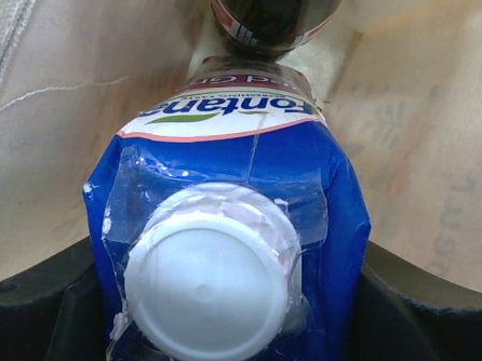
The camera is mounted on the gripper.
(1) How far from the tips of my gripper is the bottle at pixel [229, 225]?
Solution: 3.2 inches
